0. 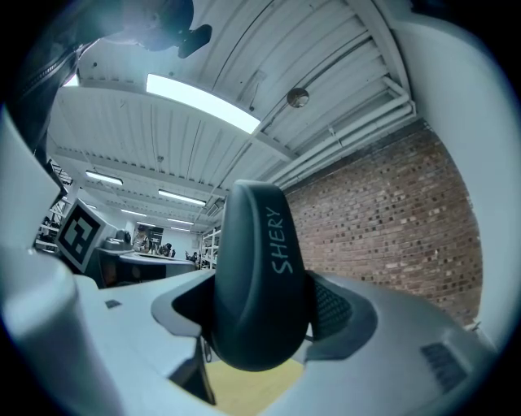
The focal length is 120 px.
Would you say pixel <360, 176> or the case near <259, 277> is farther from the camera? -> pixel <360, 176>
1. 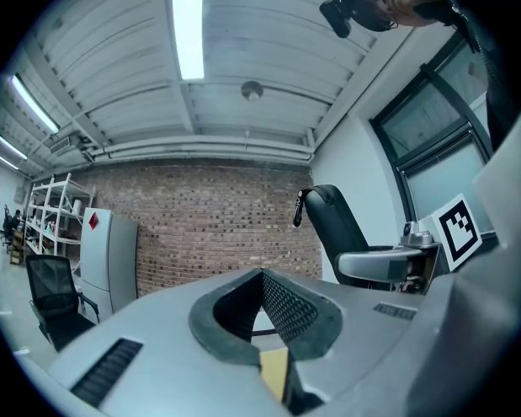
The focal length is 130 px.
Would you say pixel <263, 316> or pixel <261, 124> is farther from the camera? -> pixel <261, 124>
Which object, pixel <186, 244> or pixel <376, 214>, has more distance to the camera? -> pixel <186, 244>
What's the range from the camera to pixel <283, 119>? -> 1.50 metres
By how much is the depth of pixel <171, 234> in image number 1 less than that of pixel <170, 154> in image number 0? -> 0.35 metres
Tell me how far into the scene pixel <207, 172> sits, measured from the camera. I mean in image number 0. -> 2.33 metres
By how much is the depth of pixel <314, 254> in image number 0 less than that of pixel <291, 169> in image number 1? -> 0.42 metres
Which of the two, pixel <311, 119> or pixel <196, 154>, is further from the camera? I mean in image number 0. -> pixel <196, 154>
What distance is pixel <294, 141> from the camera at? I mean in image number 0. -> 1.67 metres
